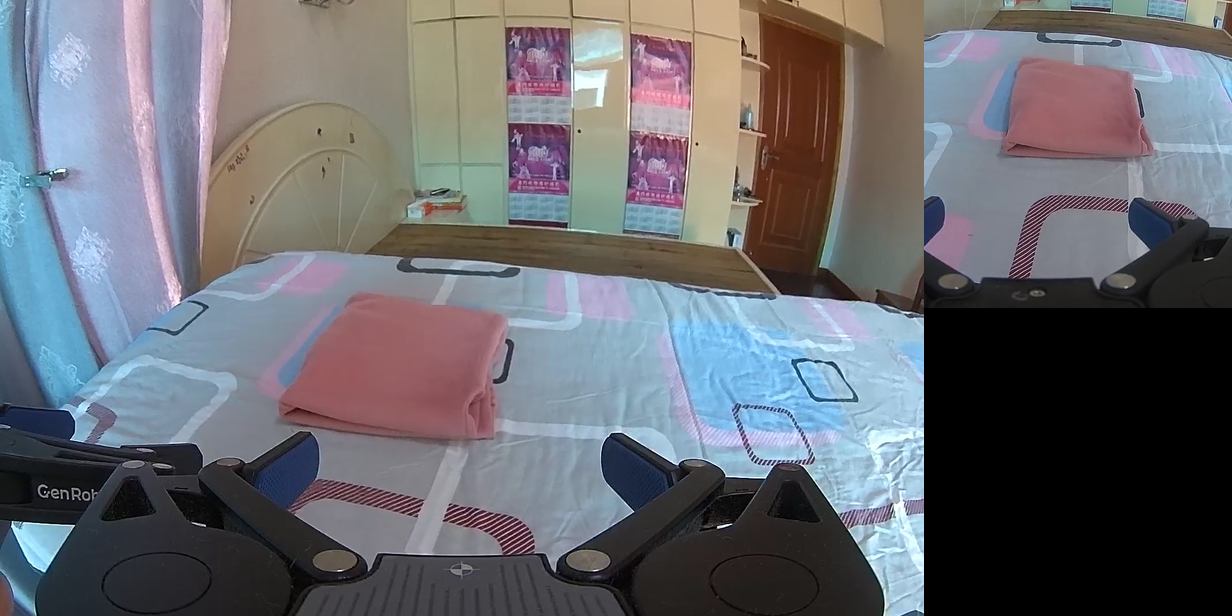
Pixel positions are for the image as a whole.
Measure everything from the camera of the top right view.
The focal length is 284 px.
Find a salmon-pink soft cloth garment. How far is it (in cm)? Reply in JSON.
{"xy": [1075, 109], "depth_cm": 52.8}
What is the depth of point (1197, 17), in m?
2.404
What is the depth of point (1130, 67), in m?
0.720
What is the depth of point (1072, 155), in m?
0.485
